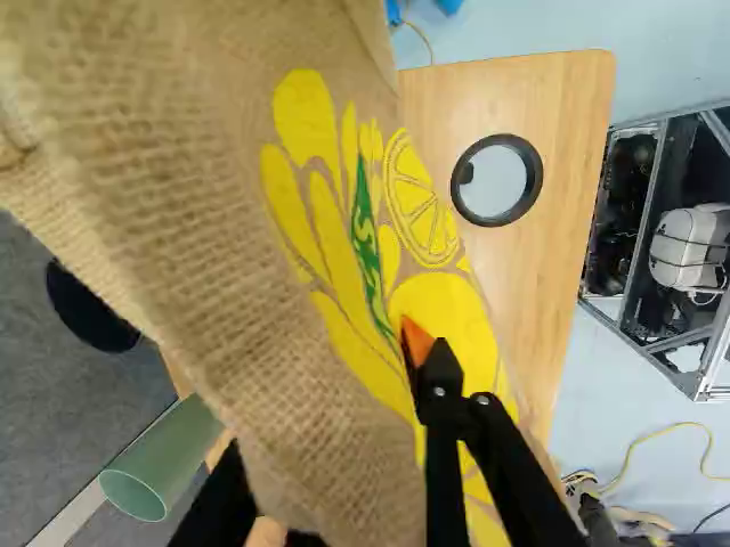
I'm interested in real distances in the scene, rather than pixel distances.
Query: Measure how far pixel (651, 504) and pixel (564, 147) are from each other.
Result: 1.97 meters
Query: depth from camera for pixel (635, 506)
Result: 1.29 meters
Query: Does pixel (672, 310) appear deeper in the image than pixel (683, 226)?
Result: yes
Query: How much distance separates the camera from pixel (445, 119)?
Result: 0.28 meters
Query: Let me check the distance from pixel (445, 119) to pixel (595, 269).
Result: 0.88 meters
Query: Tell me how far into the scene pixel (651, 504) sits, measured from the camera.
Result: 1.27 meters
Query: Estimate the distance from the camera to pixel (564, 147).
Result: 0.27 meters
